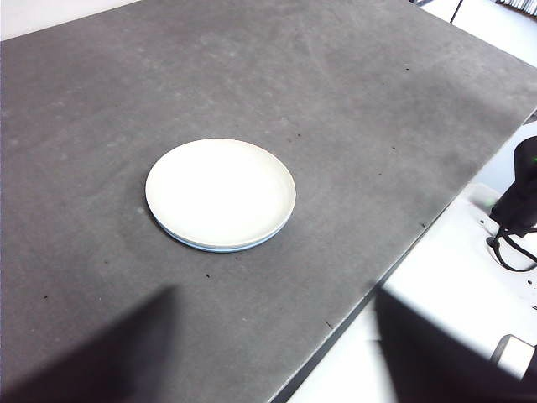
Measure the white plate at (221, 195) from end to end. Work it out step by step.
Physical span: about 20.5 cm
Opposite edges: (146, 195), (294, 195)
Apparent span = 294 - 146 = 148 px
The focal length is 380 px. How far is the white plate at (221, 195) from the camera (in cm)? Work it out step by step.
Distance = focal length * physical span / apparent span = 380 * 20.5 / 148 = 52.6 cm
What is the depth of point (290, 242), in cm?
52.2
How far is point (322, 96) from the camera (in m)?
0.729
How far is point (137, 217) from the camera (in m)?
0.515
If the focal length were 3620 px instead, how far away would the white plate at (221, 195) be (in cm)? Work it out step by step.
Distance = focal length * physical span / apparent span = 3620 * 20.5 / 148 = 501.4 cm
